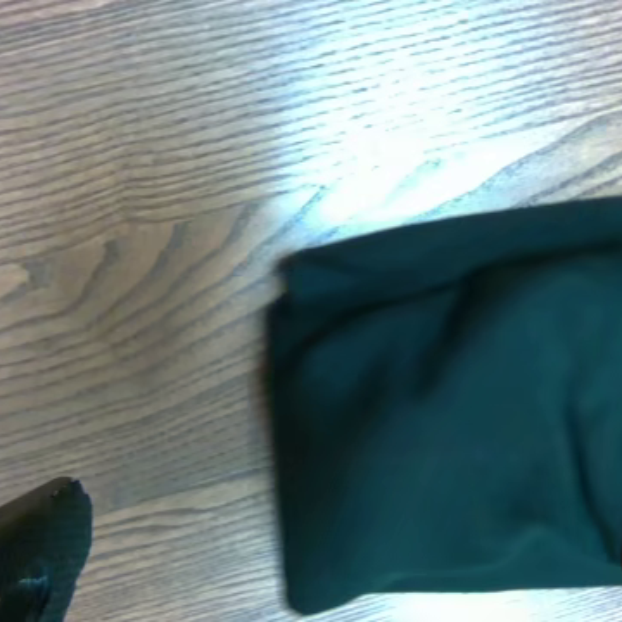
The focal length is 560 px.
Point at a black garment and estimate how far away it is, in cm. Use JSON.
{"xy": [543, 361], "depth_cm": 23.0}
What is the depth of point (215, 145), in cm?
23.8
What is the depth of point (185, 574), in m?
0.275
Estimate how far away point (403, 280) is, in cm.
24.7
